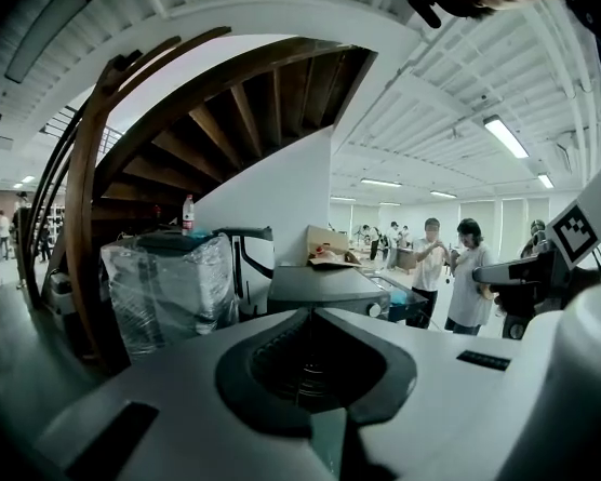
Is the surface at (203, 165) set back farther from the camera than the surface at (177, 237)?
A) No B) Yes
B
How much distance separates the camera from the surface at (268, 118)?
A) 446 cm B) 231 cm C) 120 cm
C
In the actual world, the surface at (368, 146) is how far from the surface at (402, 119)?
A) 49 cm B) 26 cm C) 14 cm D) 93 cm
D
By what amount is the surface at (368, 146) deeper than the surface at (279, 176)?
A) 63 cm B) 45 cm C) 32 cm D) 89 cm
A
